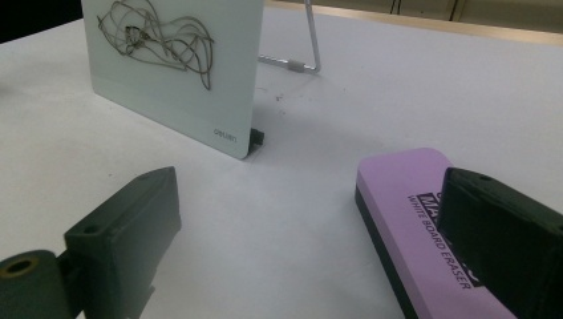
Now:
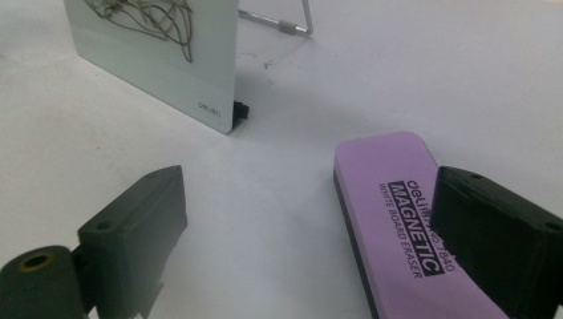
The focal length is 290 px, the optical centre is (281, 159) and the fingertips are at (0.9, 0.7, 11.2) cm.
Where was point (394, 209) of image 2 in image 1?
[427, 220]
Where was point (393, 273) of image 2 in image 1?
[438, 284]
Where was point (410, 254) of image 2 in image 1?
[454, 265]
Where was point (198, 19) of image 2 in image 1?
[219, 48]
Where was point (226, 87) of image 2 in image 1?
[244, 112]
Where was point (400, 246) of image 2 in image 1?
[440, 256]
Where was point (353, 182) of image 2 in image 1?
[380, 193]
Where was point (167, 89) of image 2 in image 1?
[183, 119]
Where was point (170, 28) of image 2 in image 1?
[191, 59]
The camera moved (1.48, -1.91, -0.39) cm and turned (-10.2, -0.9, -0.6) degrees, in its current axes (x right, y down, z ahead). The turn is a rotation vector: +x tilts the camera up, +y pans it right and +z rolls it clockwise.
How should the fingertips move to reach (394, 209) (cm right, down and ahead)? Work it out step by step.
In image 1: (427, 220)
Lens distortion: small
With the camera's turn undone = (427, 220) rotated by (10.2, 0.9, 0.6) degrees = (429, 169)
Parallax in y = 169 - 209 = -40 px
Pixels from centre = 169 - 159 = 10 px
Depth = (focal length * move down - pixels from centre * move ahead) / parallax = (290 * (-1.91) - 10 * (-0.39)) / (-40) = (-553.9 - (-3.9)) / (-40) = -550 / (-40) = 13.8 cm
Right of the camera = (x - centre x) * depth / focal length = (394 - 281) * 13.8 / 290 = 5.4 cm
Down from the camera = (y - centre y) * depth / focal length = (209 - 159) * 13.8 / 290 = 2.4 cm
From the fingertips = (right, down, depth) - fingertips = (5.4, 2.4, 13.8) - (0.9, 0.7, 11.2) = (4.5, 1.7, 2.6) cm
Between the fingers? no
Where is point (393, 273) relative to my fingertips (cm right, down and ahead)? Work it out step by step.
In image 1: (438, 284)
Lens distortion: small
With the camera's turn undone = (438, 284) rotated by (10.2, 0.9, 0.6) degrees = (434, 229)
Parallax in y = 229 - 273 = -44 px
Pixels from centre = 229 - 159 = 70 px
Depth = (focal length * move down - pixels from centre * move ahead) / parallax = (290 * (-1.91) - 70 * (-0.39)) / (-44) = (-553.9 - (-27.3)) / (-44) = -526.6 / (-44) = 12.0 cm
Right of the camera = (x - centre x) * depth / focal length = (393 - 281) * 12.0 / 290 = 4.6 cm
Down from the camera = (y - centre y) * depth / focal length = (273 - 159) * 12.0 / 290 = 4.7 cm
From the fingertips = (right, down, depth) - fingertips = (4.6, 4.7, 12.0) - (0.9, 0.7, 11.2) = (3.7, 4.0, 0.8) cm
Between the fingers? no
